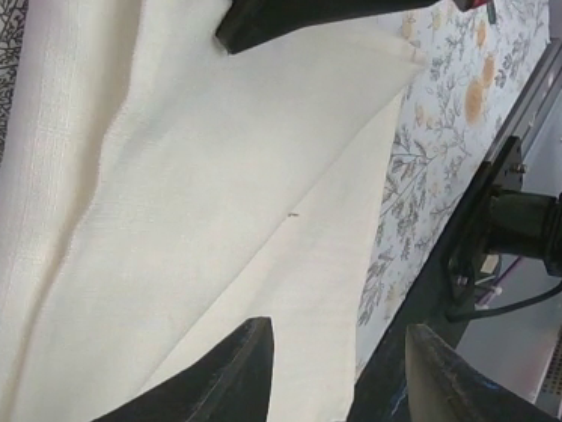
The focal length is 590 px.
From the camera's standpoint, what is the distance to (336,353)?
0.371 meters

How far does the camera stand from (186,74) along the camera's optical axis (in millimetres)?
221

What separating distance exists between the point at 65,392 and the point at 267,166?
129 mm

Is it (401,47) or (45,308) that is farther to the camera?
(401,47)

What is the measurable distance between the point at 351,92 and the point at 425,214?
172 mm

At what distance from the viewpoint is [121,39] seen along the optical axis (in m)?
0.203

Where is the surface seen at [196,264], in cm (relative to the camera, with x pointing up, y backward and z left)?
(-2.3, -25.2, 3.5)

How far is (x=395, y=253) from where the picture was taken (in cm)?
42.3

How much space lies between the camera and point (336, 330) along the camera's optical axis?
368 mm

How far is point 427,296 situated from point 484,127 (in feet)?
0.557

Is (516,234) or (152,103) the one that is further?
(516,234)

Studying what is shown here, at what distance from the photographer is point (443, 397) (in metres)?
0.089

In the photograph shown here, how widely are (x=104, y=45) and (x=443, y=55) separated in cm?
31.0

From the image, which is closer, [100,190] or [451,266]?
[100,190]

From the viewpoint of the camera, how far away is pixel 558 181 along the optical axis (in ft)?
2.631

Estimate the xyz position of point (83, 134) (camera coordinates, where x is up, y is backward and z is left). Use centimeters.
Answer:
(2.4, -19.8, 6.2)

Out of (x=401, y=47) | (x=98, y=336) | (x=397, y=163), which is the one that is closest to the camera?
(x=98, y=336)

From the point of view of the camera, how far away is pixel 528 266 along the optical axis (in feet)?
2.365

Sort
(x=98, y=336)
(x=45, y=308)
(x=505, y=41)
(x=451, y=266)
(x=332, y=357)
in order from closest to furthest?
(x=45, y=308) → (x=98, y=336) → (x=332, y=357) → (x=451, y=266) → (x=505, y=41)

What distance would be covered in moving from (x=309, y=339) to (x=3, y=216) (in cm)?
19.8

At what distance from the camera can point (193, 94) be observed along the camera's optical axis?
23.2 cm

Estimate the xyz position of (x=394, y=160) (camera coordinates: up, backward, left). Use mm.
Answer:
(34, -404, -78)

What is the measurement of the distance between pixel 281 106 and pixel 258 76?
2.1 cm
